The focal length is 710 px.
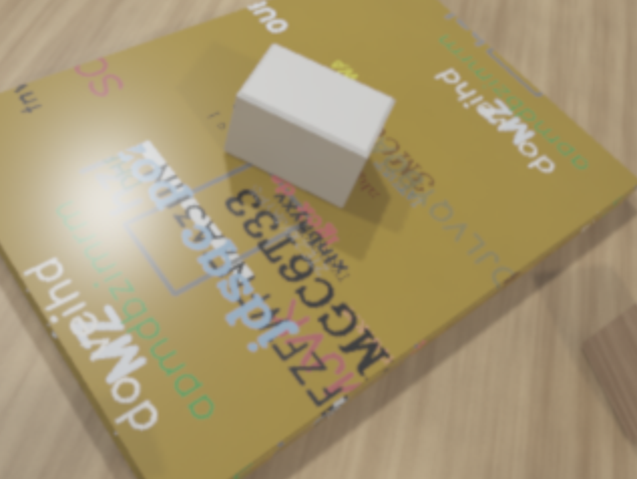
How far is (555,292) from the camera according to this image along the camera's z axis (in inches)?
10.79

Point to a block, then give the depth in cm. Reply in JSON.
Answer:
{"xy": [306, 123], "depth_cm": 23.0}

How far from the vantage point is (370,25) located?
31.4 cm

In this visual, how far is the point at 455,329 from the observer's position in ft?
0.832

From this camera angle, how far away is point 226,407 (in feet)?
0.670

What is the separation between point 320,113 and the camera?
23.4cm

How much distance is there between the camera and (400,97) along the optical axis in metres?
0.293

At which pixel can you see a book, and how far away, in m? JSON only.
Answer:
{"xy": [248, 258], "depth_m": 0.233}

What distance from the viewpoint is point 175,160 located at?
0.247 m

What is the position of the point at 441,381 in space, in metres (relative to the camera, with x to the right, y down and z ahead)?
(0.040, 0.046, 0.241)

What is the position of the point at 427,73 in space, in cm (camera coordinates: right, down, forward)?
(4.6, -7.0, 30.6)

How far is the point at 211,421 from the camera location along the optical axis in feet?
0.660
